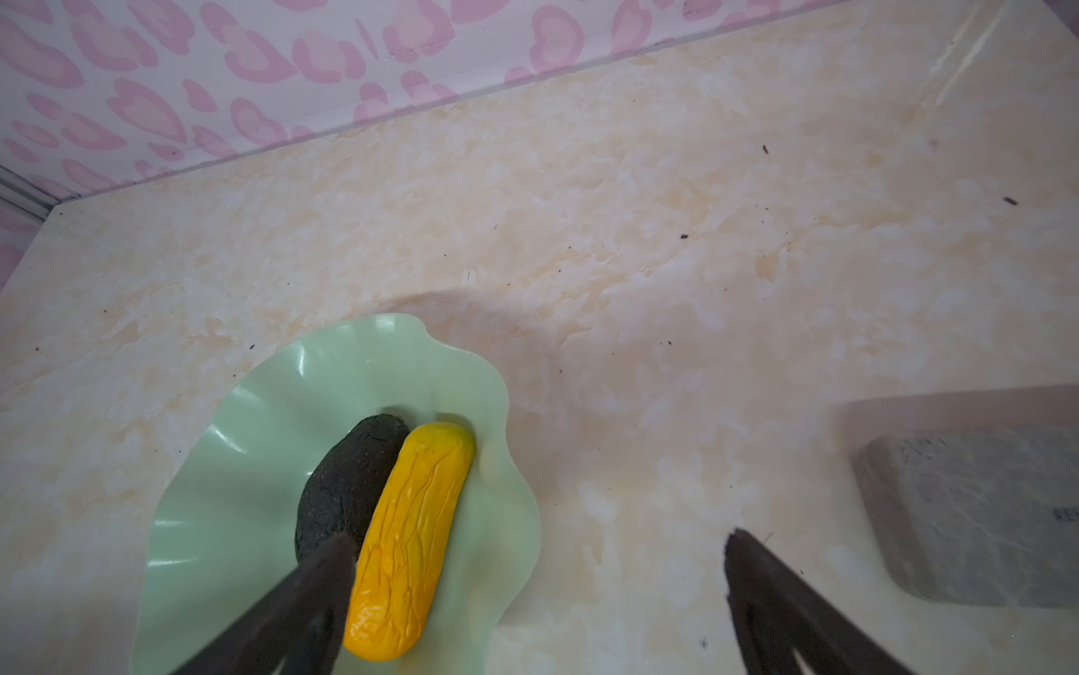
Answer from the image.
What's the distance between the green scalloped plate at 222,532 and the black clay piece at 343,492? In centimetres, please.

8.2

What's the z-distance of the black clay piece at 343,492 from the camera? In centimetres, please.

21.9

